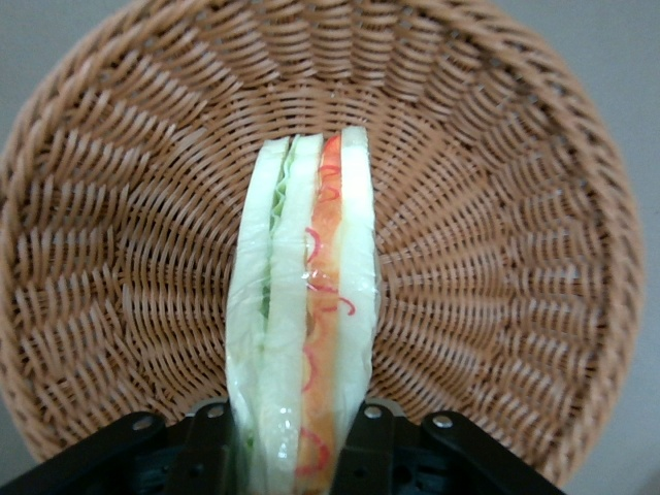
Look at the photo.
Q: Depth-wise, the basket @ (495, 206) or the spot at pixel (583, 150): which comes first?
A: spot at pixel (583, 150)
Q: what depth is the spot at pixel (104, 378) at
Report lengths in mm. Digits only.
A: 209
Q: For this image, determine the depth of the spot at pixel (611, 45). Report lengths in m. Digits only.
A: 0.220
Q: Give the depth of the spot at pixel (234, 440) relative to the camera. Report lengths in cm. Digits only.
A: 11.0
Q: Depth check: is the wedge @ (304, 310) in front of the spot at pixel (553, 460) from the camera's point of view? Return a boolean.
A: True
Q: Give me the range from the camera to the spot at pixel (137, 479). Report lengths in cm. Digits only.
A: 10.3
